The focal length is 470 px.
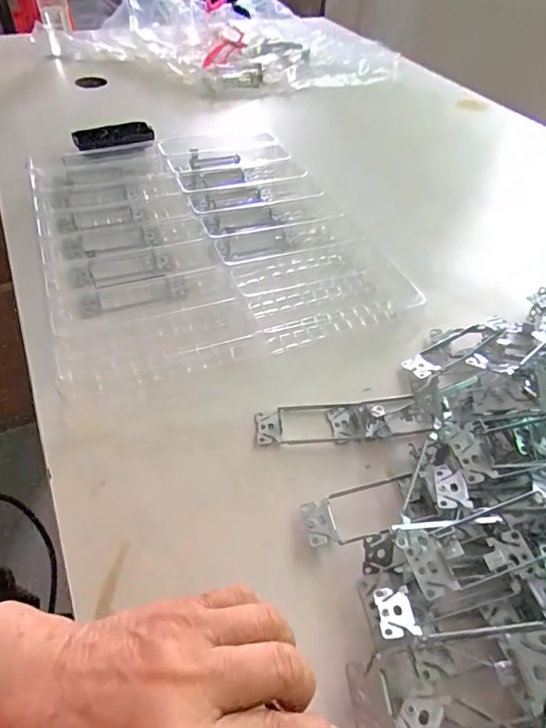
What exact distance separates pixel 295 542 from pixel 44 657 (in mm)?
161

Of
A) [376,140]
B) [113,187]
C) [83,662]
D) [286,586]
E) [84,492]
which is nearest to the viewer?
[83,662]

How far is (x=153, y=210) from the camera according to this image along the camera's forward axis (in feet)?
1.90

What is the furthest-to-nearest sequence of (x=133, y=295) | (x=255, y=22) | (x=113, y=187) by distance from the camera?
(x=255, y=22)
(x=113, y=187)
(x=133, y=295)

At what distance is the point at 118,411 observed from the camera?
376 millimetres

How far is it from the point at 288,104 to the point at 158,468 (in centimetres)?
75.7

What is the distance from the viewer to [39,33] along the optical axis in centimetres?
87.8

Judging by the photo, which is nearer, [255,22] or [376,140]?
[376,140]

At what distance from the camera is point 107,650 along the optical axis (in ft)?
0.69

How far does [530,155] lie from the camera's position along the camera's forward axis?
885 mm

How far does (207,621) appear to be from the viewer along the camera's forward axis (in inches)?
8.72

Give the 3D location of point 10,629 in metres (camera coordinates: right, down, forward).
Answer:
(-0.121, 0.123, 0.217)

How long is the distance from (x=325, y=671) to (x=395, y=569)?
7.6cm

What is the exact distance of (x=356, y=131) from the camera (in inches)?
36.84

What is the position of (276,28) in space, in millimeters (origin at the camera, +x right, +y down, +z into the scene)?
(9, -788, 1103)

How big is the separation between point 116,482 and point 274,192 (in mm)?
427

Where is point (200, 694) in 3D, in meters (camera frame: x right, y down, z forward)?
(-0.030, 0.137, 0.195)

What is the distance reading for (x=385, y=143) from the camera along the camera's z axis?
970 millimetres

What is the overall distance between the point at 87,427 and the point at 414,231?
84.7cm

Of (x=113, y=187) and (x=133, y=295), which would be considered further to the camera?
(x=113, y=187)

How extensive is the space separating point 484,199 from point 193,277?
0.74 m

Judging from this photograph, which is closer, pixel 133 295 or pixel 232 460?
pixel 232 460

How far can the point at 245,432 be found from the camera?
1.221ft
